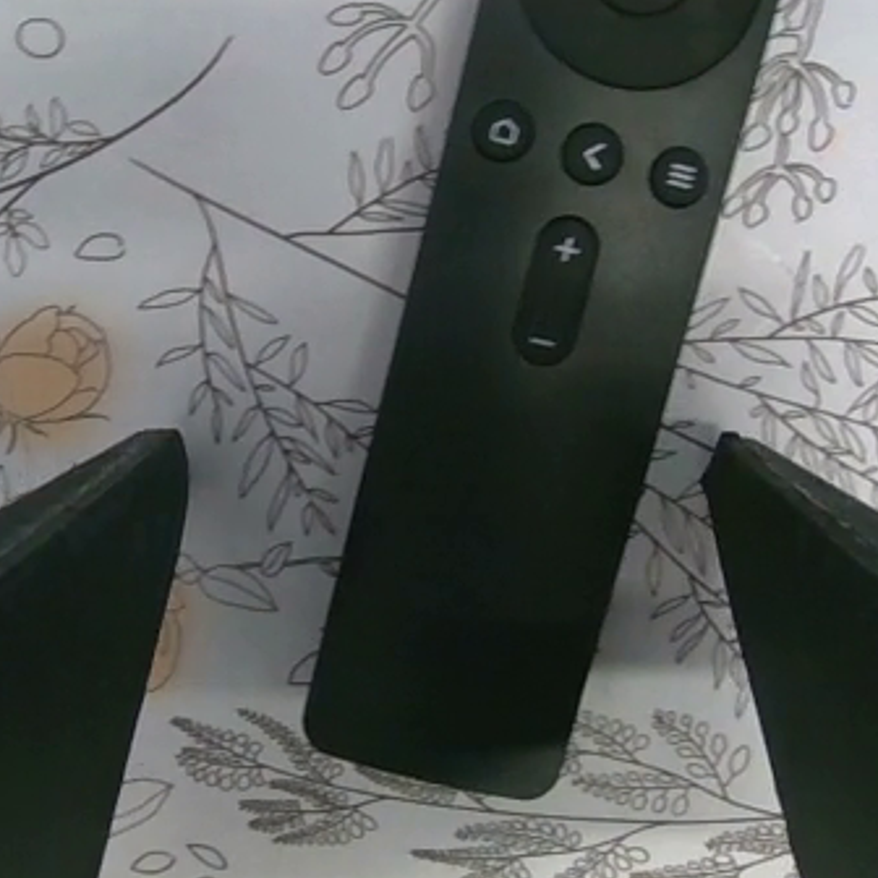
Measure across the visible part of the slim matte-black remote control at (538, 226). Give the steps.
Physical span ≈ 3.6 cm
Edge pixels: (436, 199), (698, 269)
Apparent span = √((698 - 436)² + (269 - 199)²) = 271 px
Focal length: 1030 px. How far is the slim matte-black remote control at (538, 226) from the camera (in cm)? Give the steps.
Distance from the camera = focal length × physical span / apparent span = 1030 × 3.6 / 271 = 13.7 cm
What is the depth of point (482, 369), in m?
0.138
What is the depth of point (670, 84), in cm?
13.2
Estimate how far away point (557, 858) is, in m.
0.161
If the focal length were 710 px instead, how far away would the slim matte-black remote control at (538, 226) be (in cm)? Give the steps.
Distance from the camera = focal length × physical span / apparent span = 710 × 3.6 / 271 = 9.4 cm
